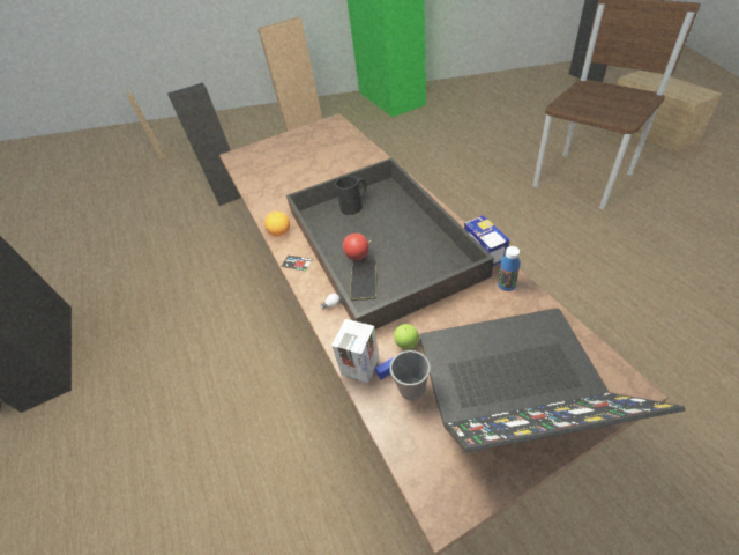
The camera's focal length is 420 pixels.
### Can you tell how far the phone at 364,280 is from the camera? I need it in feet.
The distance from the camera to the phone at 364,280 is 3.9 ft.

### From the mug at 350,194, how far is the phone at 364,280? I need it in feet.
The real-world distance between the mug at 350,194 and the phone at 364,280 is approximately 1.1 ft.

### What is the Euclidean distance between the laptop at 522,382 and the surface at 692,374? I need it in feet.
A string stretched from the laptop at 522,382 to the surface at 692,374 would measure 3.6 ft.

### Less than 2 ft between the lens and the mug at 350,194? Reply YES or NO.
NO

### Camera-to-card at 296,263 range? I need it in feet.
The estimated depth of the card at 296,263 from the camera is 4.2 ft.

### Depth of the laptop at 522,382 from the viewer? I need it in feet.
The distance between the camera and the laptop at 522,382 comes out to 3.0 ft.

